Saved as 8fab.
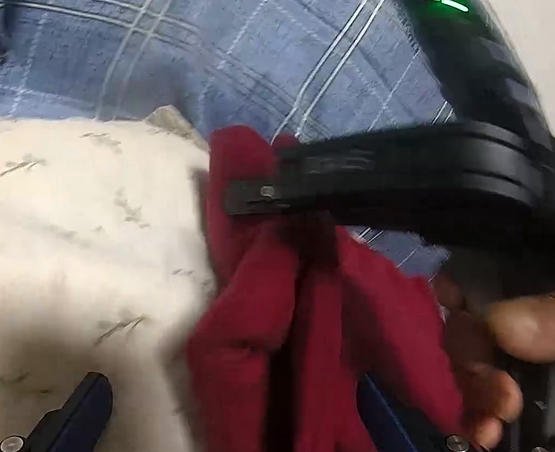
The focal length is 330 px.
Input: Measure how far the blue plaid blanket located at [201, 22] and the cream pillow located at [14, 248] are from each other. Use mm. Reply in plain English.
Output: Around 212 mm, point to point.
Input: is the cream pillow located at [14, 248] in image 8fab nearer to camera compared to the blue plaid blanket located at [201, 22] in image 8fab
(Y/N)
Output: Y
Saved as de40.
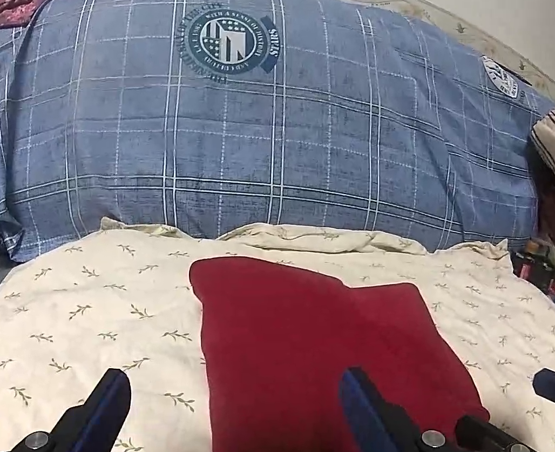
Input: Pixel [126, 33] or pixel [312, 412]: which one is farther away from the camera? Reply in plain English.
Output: Pixel [126, 33], I'd say.
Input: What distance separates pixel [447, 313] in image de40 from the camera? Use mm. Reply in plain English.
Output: Pixel [447, 313] in image de40 sits about 374 mm away.
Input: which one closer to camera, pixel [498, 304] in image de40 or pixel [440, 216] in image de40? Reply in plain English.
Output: Closer: pixel [498, 304] in image de40
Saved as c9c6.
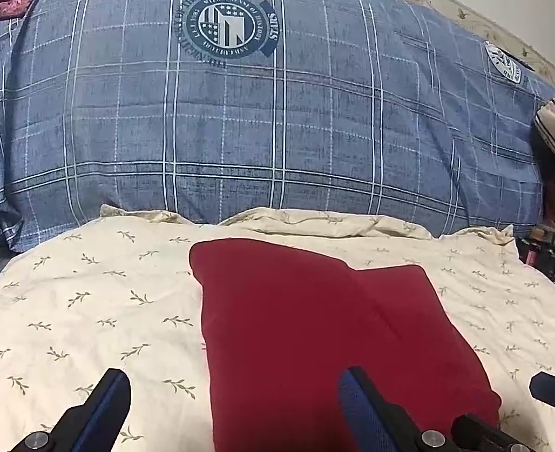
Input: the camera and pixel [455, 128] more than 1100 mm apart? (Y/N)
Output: N
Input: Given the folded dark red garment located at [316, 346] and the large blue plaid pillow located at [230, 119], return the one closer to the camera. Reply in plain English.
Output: The folded dark red garment is closest.
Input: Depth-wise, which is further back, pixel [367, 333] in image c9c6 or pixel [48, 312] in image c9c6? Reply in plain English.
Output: Pixel [48, 312] in image c9c6 is farther.
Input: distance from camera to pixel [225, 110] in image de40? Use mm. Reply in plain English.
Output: That's 463 mm.
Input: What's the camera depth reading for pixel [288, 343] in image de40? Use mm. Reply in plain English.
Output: The camera is 201 mm from pixel [288, 343] in image de40.
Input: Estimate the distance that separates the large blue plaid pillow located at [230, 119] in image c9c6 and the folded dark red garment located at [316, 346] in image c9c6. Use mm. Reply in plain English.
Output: My estimate is 361 mm.
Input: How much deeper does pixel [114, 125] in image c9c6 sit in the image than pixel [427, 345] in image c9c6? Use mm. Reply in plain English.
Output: Roughly 215 mm farther from the camera.
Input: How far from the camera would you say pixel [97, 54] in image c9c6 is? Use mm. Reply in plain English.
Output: Close to 402 mm.
